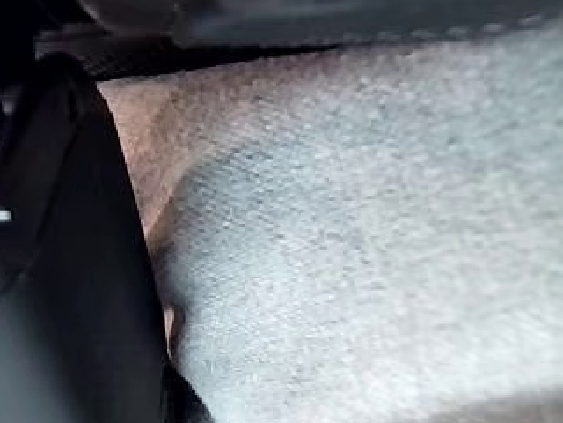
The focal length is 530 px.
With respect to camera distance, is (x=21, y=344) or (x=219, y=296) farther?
(x=219, y=296)

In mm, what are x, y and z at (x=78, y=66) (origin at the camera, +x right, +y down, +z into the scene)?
(-25, -18, 64)

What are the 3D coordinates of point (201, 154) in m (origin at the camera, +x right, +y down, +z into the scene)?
(-0.013, -0.009, 0.085)

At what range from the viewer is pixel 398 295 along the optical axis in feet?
0.262

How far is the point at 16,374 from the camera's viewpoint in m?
0.058

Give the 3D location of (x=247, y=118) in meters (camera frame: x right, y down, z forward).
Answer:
(-0.005, -0.015, 0.084)

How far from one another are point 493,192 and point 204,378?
2.08 inches

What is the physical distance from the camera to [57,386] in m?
0.061

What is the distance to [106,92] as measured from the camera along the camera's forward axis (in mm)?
91

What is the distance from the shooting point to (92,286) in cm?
6.4

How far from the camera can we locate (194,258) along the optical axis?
0.085 metres

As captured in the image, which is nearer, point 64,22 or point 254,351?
point 64,22

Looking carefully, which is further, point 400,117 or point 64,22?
point 400,117

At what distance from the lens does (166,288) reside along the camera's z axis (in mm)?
87

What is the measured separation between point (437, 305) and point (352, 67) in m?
0.037

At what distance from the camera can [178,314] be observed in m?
0.088

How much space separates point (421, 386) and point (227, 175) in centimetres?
4.2

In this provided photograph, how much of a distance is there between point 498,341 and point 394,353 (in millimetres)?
14

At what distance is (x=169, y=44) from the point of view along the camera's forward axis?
7.4cm

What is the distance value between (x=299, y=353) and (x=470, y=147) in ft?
0.129

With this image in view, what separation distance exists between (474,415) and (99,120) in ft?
0.214
